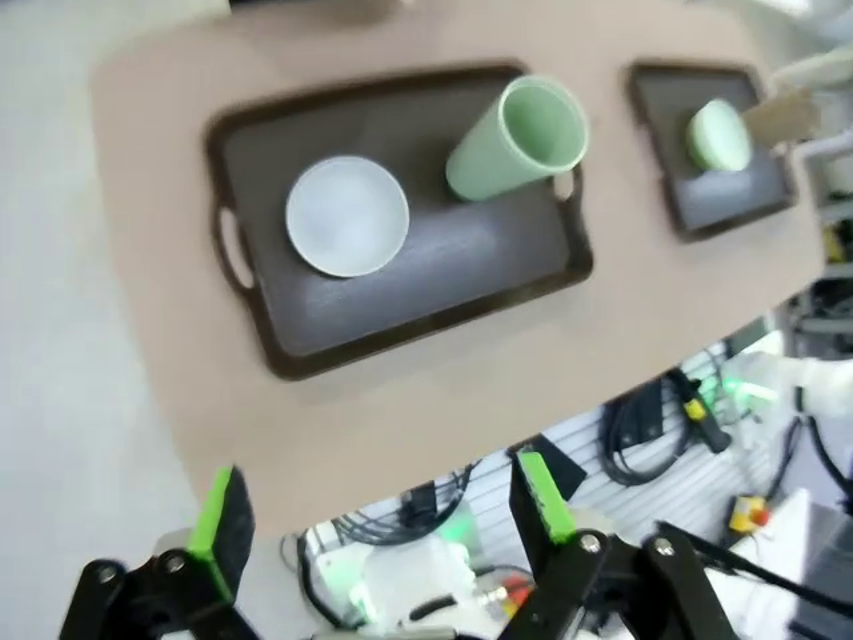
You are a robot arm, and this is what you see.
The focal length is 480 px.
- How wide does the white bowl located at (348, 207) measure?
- 11.9 centimeters.
